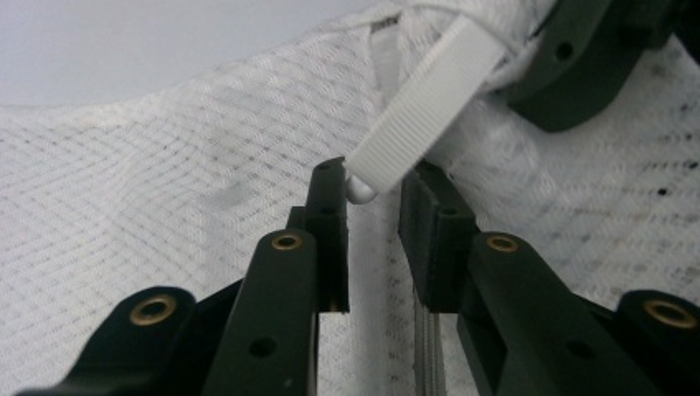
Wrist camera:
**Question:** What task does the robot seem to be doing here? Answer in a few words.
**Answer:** Handling a white mesh bag

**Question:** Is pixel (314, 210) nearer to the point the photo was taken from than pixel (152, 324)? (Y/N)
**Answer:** N

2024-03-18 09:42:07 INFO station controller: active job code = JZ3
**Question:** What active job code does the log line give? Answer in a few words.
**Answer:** JZ3

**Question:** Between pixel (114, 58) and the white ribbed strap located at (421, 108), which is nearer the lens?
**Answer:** white ribbed strap located at (421, 108)

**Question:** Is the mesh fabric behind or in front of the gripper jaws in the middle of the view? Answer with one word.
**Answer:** Behind

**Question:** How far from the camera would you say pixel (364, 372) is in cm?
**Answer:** 11.9

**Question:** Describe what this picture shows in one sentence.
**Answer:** Dark gripper jaws with brass-coloured rings reach toward a short white ribbed strap on white mesh fabric, with another dark mechanical part at the upper right.

